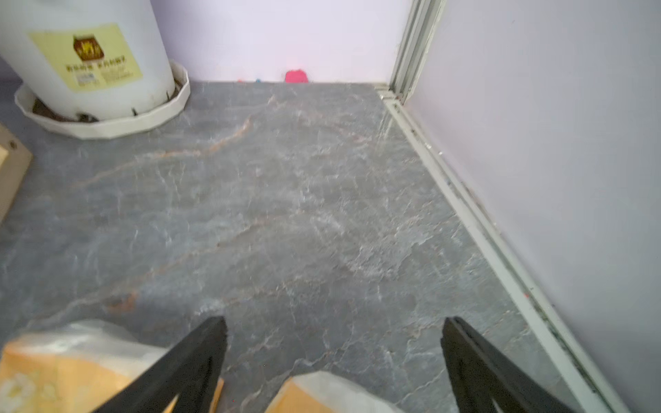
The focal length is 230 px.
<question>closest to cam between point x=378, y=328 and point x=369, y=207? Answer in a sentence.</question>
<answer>Depth-wise, of point x=378, y=328 and point x=369, y=207, the nearer is point x=378, y=328.</answer>
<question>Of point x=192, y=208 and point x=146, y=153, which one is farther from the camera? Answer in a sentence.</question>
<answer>For point x=146, y=153 versus point x=192, y=208, the deeper object is point x=146, y=153.</answer>
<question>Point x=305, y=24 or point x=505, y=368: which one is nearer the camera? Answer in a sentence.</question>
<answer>Comparing point x=305, y=24 and point x=505, y=368, the smaller distance from the camera belongs to point x=505, y=368.</answer>
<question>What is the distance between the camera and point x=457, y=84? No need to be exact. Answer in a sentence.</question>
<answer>Relative to the camera, point x=457, y=84 sits at a depth of 347 mm.</answer>
